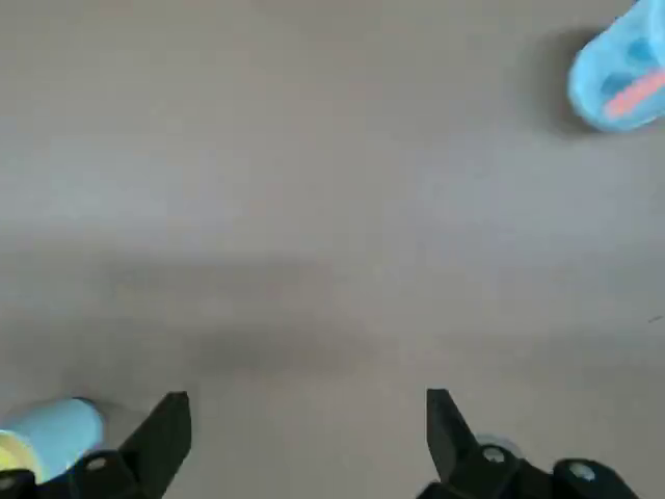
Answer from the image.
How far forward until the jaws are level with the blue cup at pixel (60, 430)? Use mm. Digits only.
181

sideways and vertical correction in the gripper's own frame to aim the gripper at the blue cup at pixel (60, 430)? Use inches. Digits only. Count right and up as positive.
(-9, -5)

